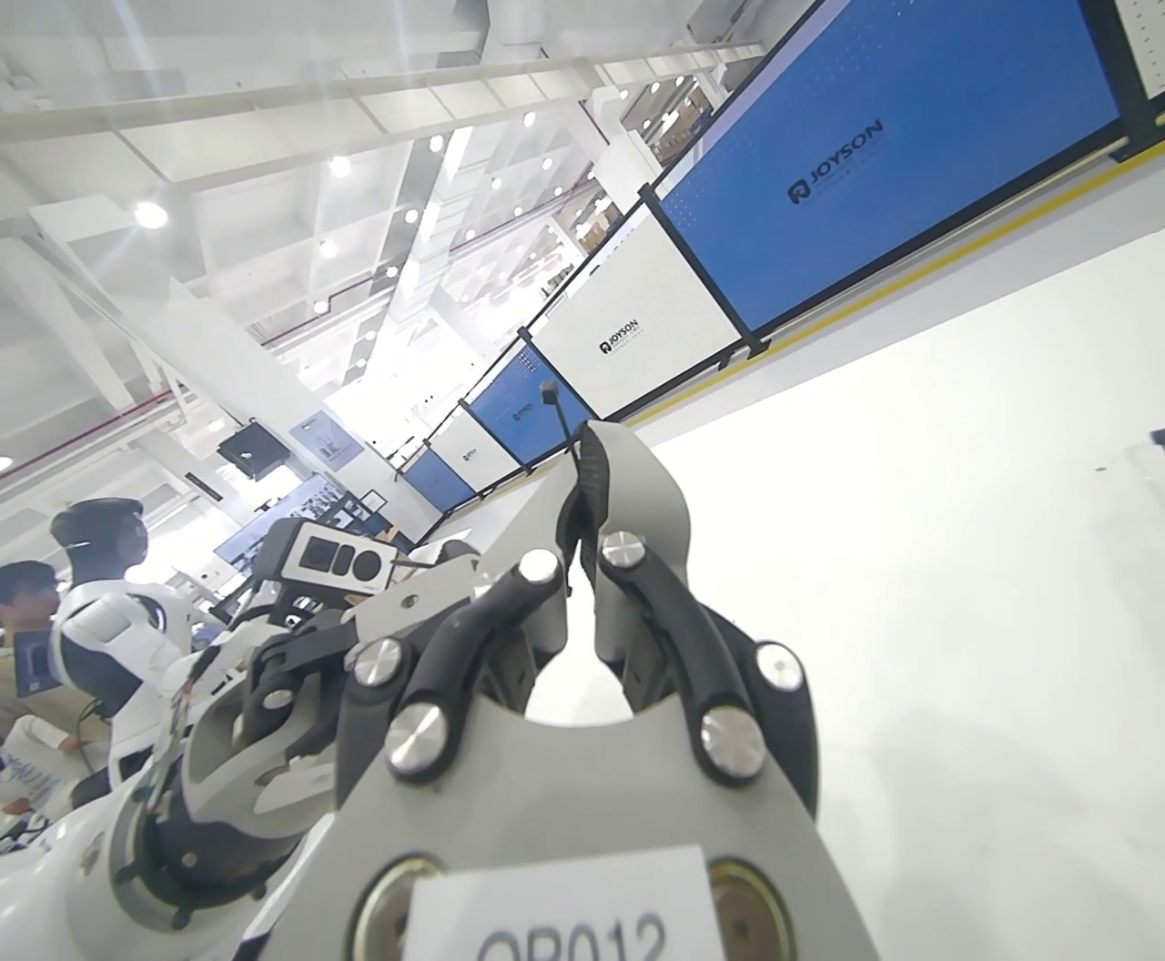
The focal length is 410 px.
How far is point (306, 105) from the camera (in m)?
2.85
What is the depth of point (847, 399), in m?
0.38
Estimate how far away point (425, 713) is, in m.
0.06
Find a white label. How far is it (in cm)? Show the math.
Pixel: (644, 905)
Endpoints: (411, 903), (712, 903)
Size in the image = 712 − 411 = 301 px
Actual size ≈ 3.3 cm
Depth = focal length × actual size / size in the image = 410 × 3.3 / 301 = 4.5 cm
